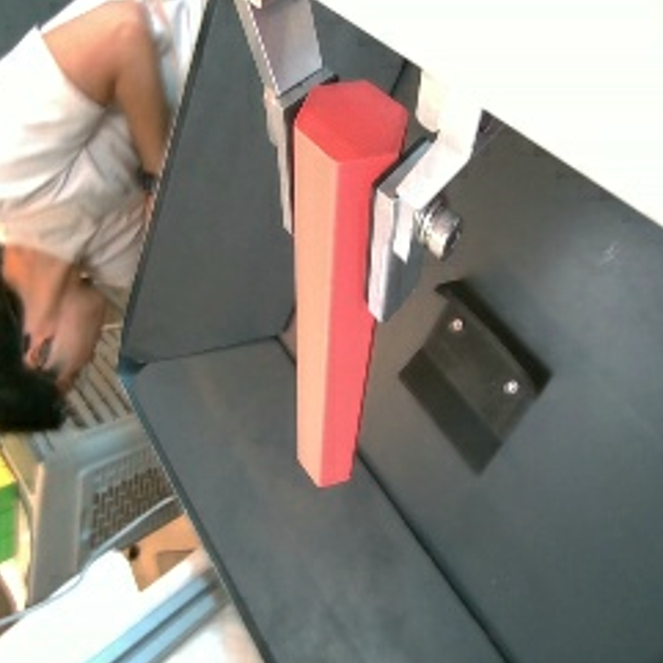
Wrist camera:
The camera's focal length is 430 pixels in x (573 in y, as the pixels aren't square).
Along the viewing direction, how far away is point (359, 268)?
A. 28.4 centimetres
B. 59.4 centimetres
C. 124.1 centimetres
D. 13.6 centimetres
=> D
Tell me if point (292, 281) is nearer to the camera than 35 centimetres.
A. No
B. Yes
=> A
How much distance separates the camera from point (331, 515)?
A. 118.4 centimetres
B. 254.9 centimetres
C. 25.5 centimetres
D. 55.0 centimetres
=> D
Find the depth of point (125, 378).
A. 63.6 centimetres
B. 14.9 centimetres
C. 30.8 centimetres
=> A
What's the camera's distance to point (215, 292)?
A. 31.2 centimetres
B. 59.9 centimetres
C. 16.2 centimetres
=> B
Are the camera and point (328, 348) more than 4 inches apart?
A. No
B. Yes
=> B
